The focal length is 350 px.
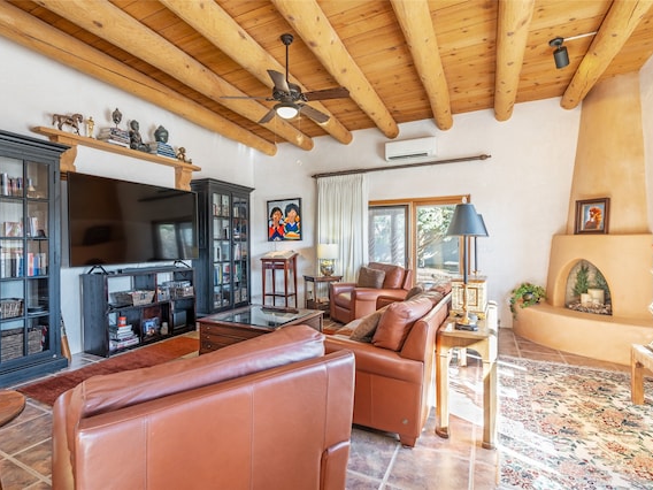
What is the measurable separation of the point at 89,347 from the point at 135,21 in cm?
331

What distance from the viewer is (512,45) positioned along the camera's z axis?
305 cm

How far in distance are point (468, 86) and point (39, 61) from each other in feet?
15.7

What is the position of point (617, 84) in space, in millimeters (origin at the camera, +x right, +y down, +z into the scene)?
(3383, -1868, 4206)

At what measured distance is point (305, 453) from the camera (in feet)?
4.18

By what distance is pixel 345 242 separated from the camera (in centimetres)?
591

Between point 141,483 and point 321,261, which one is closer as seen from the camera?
point 141,483

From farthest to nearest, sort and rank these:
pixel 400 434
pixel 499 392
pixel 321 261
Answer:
pixel 321 261 > pixel 499 392 > pixel 400 434

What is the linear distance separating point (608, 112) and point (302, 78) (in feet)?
11.9

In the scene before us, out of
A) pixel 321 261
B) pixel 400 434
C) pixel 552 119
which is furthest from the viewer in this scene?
pixel 321 261

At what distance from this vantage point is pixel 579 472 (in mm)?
1931

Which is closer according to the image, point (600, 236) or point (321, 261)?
point (600, 236)

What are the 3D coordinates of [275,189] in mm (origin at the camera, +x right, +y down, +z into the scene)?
(-984, -1061, 6584)

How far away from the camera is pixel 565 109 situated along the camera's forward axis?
4702 mm

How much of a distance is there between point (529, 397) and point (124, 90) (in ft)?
16.8

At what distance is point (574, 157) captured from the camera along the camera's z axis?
4680 millimetres

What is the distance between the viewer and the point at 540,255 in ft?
15.9

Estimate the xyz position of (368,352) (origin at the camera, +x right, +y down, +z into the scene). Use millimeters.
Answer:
(253, 658, 2144)

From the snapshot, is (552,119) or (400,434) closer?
(400,434)

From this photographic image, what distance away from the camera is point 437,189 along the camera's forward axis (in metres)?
5.37

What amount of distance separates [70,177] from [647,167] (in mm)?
6046

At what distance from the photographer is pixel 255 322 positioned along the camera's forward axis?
3198mm

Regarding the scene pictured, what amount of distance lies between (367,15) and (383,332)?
2.57 m
